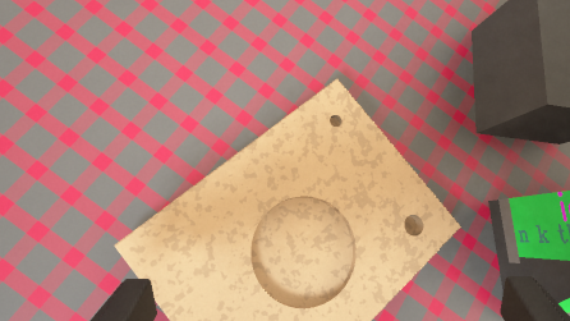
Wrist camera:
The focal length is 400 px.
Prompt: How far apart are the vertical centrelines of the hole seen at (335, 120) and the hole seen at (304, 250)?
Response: about 0.049 meters

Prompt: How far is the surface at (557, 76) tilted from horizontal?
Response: about 0 degrees

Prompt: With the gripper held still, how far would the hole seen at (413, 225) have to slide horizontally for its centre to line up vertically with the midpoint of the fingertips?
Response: about 0.047 meters

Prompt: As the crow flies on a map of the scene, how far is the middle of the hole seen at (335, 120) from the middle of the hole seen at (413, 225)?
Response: about 0.049 meters

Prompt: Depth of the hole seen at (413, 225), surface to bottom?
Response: about 0.006 meters

